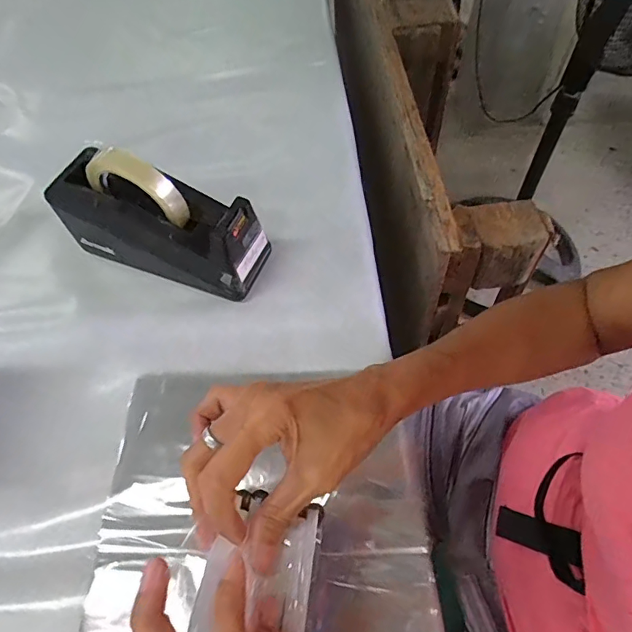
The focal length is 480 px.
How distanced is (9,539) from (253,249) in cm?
31.6

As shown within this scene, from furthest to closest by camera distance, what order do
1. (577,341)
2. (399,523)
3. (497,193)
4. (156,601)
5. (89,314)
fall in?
1. (497,193)
2. (89,314)
3. (399,523)
4. (577,341)
5. (156,601)

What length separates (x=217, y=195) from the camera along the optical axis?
1.926 ft

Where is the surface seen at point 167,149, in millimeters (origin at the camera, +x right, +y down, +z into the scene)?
(-190, -215, 615)

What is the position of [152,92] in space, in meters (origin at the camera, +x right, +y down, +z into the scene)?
(-0.229, -0.317, 0.675)

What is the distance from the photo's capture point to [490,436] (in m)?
0.530

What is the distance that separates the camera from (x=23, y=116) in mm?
668

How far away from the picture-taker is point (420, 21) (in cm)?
89.0

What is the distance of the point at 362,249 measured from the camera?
54.5cm

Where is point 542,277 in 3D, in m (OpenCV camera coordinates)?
(0.741, -0.127, 1.506)

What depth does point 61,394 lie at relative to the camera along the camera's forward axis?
466 millimetres

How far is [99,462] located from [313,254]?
11.39 inches

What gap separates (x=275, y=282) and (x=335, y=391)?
0.264 m

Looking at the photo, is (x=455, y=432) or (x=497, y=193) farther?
(x=497, y=193)

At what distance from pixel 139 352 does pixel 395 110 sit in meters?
0.553

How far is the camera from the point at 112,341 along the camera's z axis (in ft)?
1.585

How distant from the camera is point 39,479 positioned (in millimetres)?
427

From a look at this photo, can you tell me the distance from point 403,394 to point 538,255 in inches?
16.16

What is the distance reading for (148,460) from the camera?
0.424 m

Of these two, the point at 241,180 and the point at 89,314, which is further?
the point at 241,180

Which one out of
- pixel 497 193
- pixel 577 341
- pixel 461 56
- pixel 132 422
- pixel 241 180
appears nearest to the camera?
pixel 577 341

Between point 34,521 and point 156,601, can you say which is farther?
point 34,521

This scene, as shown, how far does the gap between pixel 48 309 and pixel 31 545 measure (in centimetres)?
22.9
